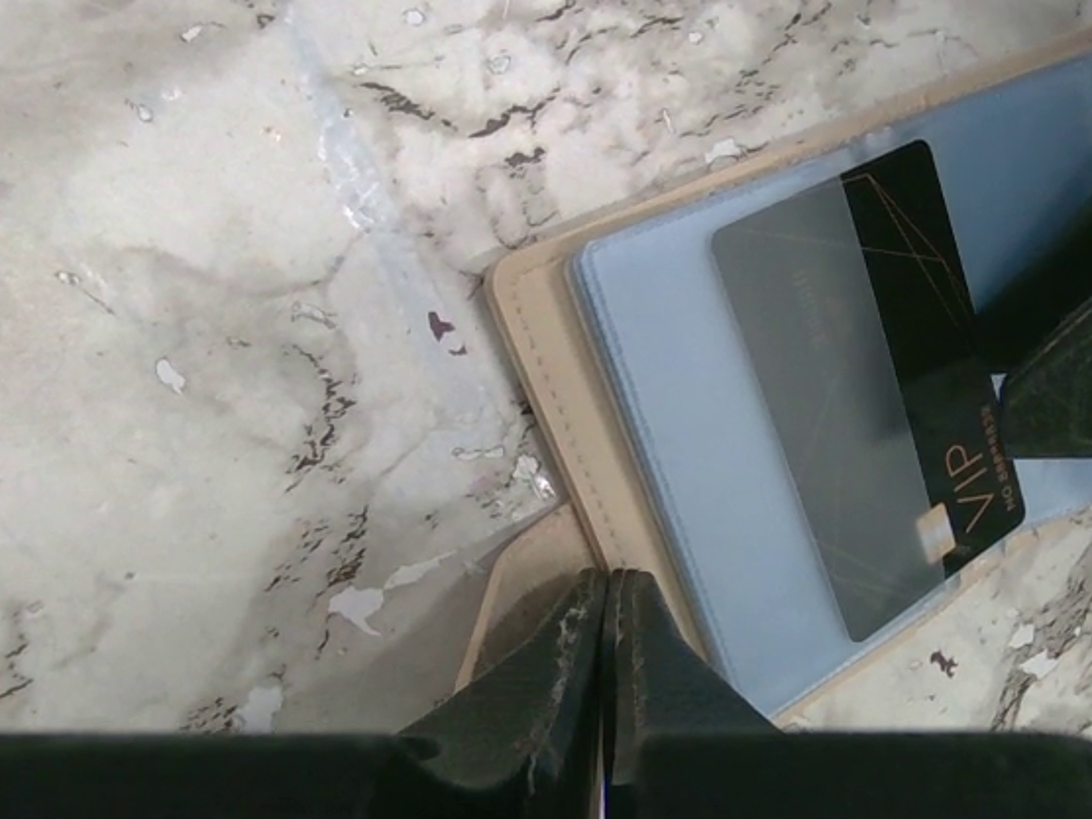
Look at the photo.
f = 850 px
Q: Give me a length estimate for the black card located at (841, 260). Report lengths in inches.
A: Roughly 3.3 inches at its longest.
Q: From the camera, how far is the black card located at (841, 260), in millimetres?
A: Looks like 160 millimetres.
